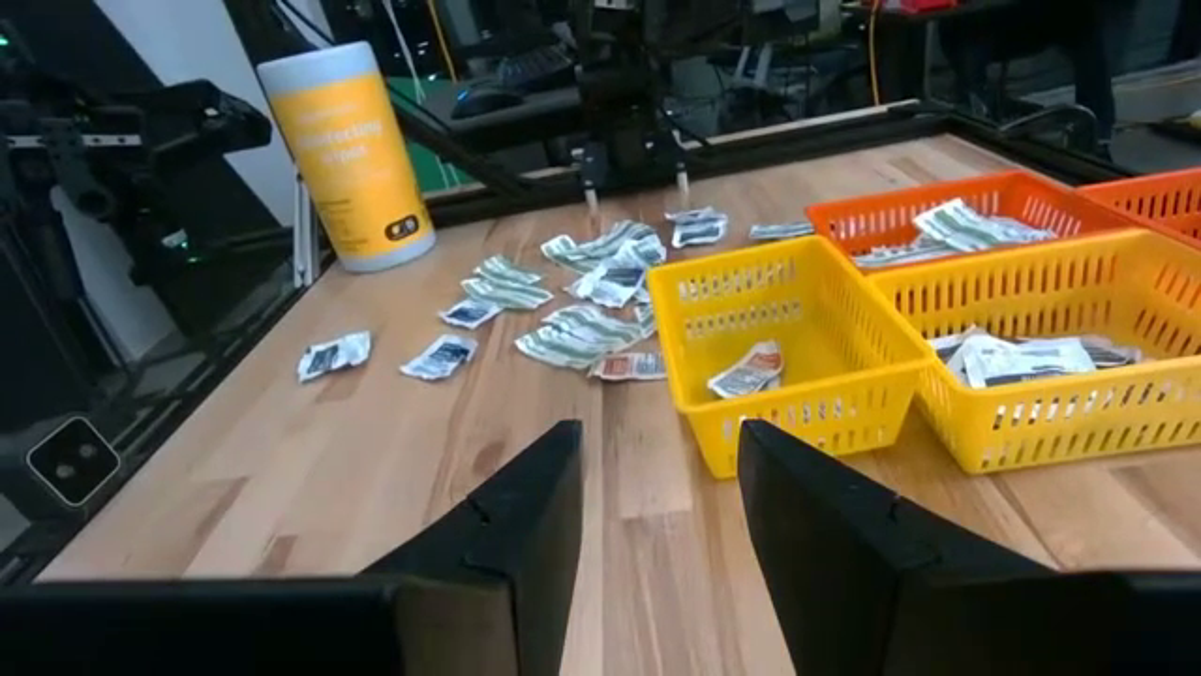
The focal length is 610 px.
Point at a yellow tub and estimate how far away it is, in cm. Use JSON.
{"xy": [348, 154], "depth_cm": 58.7}
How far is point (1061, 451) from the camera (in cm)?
25.9
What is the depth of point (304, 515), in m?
0.332
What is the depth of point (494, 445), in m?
0.353
